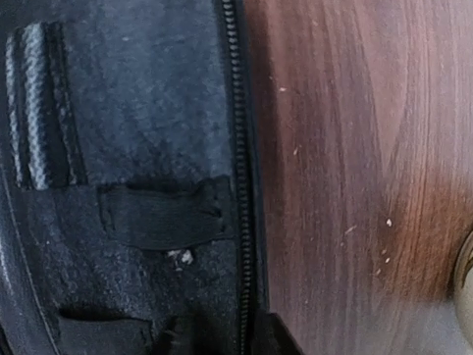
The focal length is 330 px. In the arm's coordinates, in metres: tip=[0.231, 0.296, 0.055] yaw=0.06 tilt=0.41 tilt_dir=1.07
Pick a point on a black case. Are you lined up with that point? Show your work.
Black case: at (90, 196)
Going straight down, the gripper lands at: (219, 317)
Offset right in the picture ≈ -0.039 m
Offset up in the picture ≈ 0.039 m
Picture right, in the arm's axes = (cos(yaw), sin(yaw)) = (cos(0.06), sin(0.06)) = (0.998, 0.060)
Picture up, in the arm's axes = (-sin(yaw), cos(yaw)) = (-0.060, 0.998)
Move = offset right × picture right + offset up × picture up = -0.039 × (0.998, 0.060) + 0.039 × (-0.060, 0.998) = (-0.041, 0.037) m
Goal = tip + move = (0.231, 0.296) + (-0.041, 0.037) = (0.190, 0.333) m
Length of the move = √((-0.041)² + 0.037²) = 0.055 m
Lined up (within 0.02 m)? 0.055 ≥ 0.02, so no
